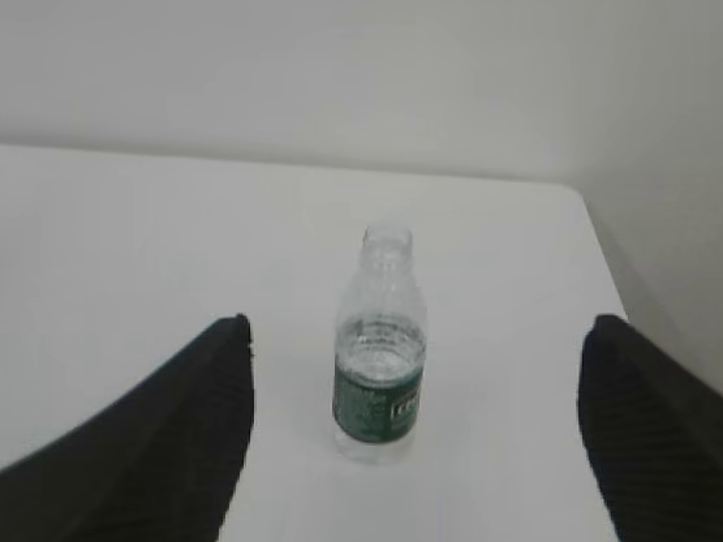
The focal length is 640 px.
Question: Would you mind estimating how wide the bottle at x=381, y=348 is?
Answer: 2.3 inches.

Question: What's the camera depth reading for the bottle at x=381, y=348?
Answer: 15.6 inches.

